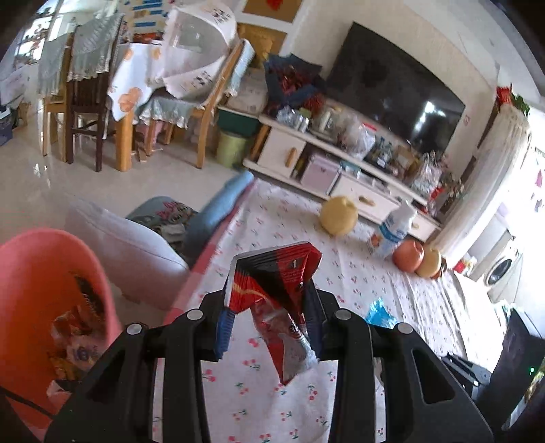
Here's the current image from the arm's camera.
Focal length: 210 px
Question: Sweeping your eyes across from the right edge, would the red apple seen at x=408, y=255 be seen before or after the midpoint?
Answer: Before.

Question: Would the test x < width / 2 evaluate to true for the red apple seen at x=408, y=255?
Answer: No.

